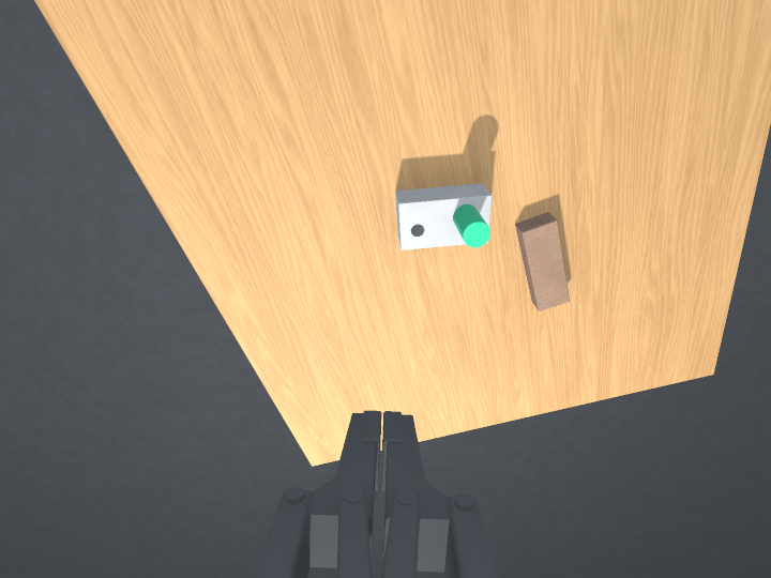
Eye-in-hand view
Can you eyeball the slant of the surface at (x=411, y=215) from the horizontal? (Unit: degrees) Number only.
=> 0
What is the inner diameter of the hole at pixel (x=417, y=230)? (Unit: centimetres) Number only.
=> 1.4
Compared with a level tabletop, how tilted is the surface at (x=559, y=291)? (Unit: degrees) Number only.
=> 0
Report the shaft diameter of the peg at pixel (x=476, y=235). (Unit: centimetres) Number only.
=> 2.5
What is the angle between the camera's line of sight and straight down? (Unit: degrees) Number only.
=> 32
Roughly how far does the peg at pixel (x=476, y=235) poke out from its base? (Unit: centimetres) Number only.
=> 4.4
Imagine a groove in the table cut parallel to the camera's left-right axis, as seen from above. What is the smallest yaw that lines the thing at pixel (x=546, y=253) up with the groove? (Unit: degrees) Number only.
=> 70
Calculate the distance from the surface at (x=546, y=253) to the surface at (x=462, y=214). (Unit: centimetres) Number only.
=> 12.6
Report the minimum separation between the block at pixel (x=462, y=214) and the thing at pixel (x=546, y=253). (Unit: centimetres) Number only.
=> 3.9
